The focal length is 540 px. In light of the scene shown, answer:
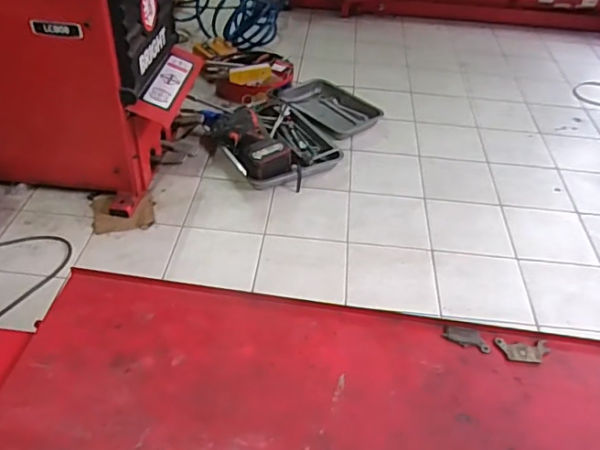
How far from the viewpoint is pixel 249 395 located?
0.753 meters

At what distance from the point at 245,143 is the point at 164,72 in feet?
0.899

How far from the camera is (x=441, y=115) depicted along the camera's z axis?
1.684 m

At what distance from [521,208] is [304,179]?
55.6 centimetres

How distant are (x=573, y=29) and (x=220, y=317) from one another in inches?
80.11

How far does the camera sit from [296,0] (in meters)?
2.293

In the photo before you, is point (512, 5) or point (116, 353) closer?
point (116, 353)

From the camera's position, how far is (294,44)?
199.3 centimetres

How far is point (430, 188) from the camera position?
141.0 centimetres

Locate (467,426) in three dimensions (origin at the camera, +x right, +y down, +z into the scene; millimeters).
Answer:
(230, 277, 736)

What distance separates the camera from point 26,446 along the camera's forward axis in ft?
2.237

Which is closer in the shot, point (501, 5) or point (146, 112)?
point (146, 112)

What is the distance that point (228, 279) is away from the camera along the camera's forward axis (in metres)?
1.154

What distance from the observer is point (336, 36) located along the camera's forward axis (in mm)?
2076

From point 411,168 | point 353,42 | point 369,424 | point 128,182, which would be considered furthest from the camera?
point 353,42

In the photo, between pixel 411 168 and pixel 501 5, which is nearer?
pixel 411 168

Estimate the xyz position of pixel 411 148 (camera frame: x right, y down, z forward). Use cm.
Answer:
(32.3, -22.2, 156.2)

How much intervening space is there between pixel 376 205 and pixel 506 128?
1.878 feet

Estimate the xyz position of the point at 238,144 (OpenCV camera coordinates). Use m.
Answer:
(-0.166, -0.215, 1.439)

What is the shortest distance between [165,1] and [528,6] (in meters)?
1.593

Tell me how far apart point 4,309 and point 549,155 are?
1440 millimetres

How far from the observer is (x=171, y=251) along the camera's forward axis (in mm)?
1211

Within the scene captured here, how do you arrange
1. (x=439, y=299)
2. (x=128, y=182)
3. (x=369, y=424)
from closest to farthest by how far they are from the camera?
(x=369, y=424)
(x=439, y=299)
(x=128, y=182)
